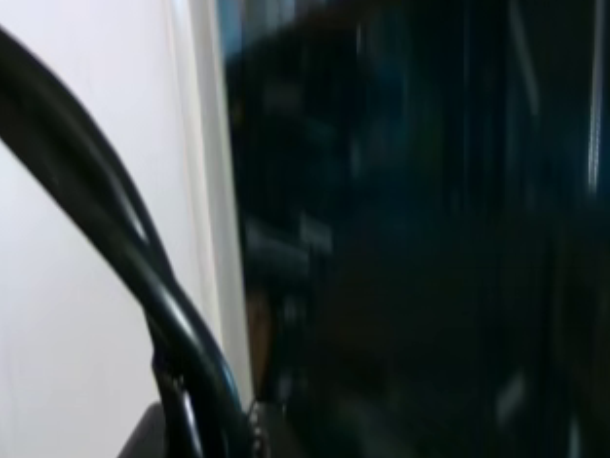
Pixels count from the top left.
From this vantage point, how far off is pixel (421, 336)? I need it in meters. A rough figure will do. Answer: 3.00m.
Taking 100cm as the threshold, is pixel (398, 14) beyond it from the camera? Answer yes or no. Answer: Yes.
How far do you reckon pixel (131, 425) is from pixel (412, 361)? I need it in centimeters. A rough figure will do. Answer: 259cm.
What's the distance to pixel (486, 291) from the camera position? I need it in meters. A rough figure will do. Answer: 2.93m.
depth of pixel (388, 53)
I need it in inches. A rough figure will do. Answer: 106in.
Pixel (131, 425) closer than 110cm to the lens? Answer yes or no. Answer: Yes.
